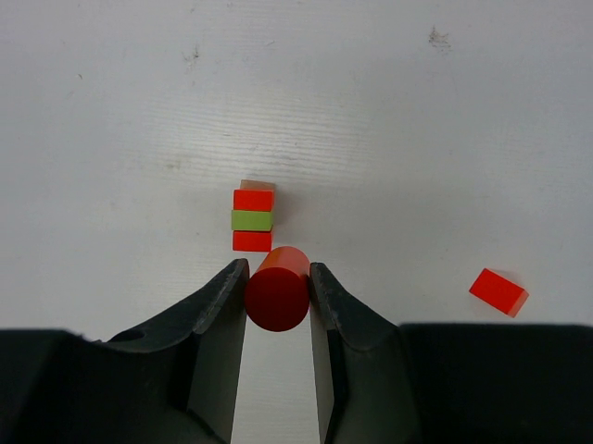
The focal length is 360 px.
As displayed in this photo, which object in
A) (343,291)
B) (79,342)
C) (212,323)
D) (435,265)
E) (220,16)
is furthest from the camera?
(435,265)

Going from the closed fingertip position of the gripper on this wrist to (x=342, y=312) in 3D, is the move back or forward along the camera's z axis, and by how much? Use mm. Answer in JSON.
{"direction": "back", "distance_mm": 59}

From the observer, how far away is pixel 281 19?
28.3 centimetres

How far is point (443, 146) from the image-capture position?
0.971 feet

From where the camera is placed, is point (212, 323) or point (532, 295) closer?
point (212, 323)

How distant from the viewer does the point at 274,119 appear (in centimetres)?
29.4

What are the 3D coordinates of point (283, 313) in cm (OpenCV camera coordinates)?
(-0.3, 3.1, 13.3)

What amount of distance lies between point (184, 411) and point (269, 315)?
7.0 cm

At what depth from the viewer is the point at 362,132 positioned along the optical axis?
29.5 cm

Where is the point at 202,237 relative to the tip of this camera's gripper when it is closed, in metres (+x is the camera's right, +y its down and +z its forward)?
(-0.071, -0.009, 0.158)

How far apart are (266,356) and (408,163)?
20.7 cm

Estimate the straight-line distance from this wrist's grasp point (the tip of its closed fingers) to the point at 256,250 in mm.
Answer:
86

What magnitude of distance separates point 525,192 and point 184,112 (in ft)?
0.954

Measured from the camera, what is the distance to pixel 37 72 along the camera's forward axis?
28.9 cm

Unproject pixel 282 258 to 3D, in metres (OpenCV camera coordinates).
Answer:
(-0.004, 0.013, 0.149)

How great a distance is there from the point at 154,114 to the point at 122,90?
3.1cm

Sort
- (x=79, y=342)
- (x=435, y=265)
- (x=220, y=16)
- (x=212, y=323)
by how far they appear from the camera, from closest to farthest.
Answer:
(x=79, y=342), (x=212, y=323), (x=220, y=16), (x=435, y=265)

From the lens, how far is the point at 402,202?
302mm

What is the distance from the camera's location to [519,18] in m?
0.282

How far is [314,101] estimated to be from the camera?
292mm

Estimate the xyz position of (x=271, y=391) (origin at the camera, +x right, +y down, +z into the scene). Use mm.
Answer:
(-19, 149, 326)

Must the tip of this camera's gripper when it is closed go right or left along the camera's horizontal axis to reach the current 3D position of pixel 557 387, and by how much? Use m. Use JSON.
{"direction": "right", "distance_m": 0.028}

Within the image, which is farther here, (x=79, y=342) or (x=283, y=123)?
(x=283, y=123)

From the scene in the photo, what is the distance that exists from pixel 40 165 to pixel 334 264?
0.260m

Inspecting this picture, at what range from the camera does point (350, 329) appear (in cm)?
7.7

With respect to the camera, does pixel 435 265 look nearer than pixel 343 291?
No

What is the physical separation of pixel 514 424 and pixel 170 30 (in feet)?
1.081
